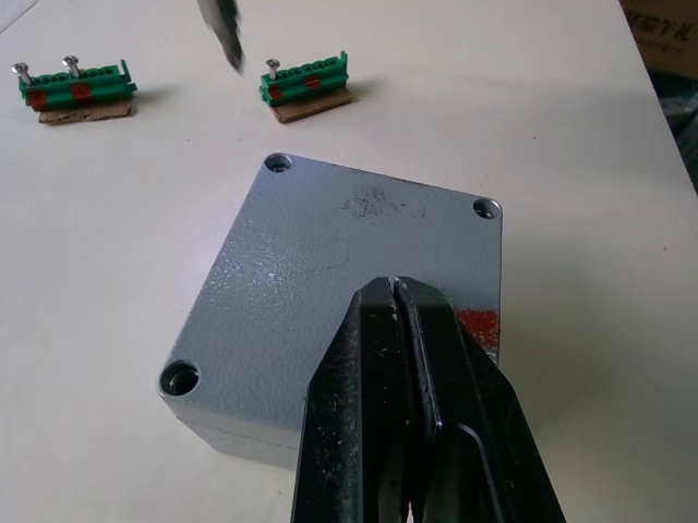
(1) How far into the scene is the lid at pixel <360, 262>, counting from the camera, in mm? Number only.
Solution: 111
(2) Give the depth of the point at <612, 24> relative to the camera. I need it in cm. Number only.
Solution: 29.7
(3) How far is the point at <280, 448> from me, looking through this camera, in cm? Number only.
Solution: 10.1
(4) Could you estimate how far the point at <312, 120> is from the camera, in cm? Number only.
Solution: 22.1
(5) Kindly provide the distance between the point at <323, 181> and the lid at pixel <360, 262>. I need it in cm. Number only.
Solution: 3.0
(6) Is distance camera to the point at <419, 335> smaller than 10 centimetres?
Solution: yep
